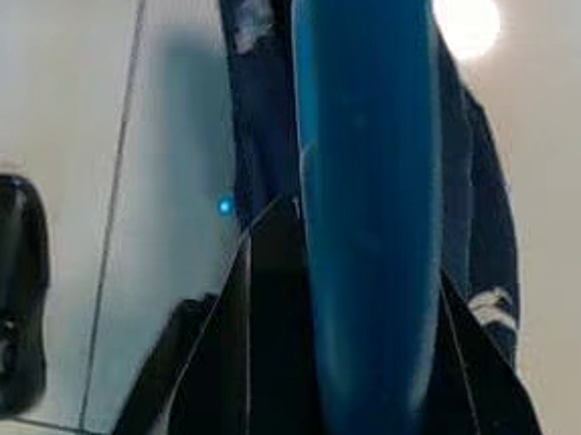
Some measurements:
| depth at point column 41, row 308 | 67.4 centimeters |
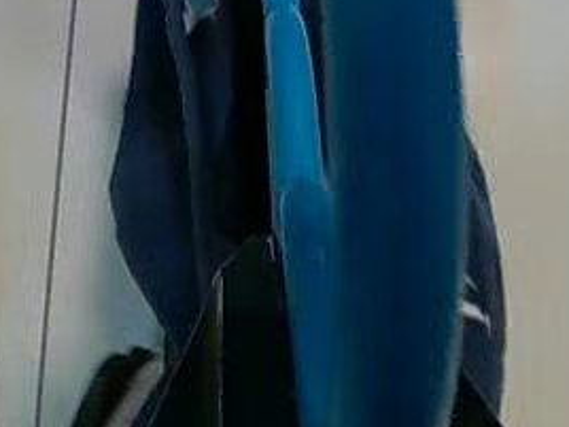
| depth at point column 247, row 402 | 7.2 centimeters |
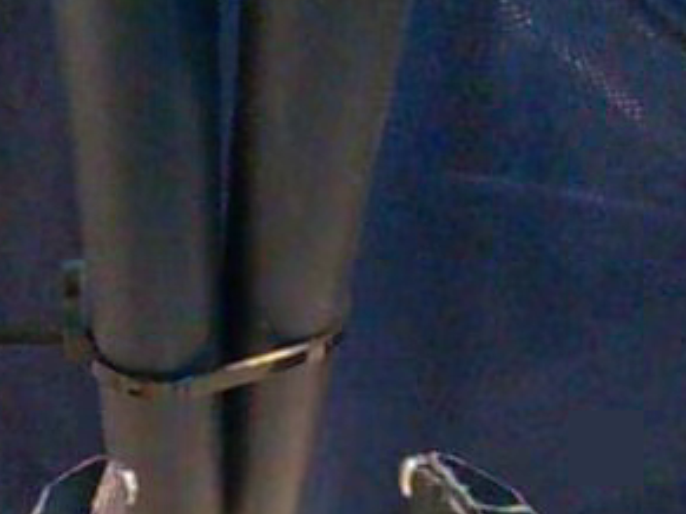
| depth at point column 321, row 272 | 11.1 centimeters |
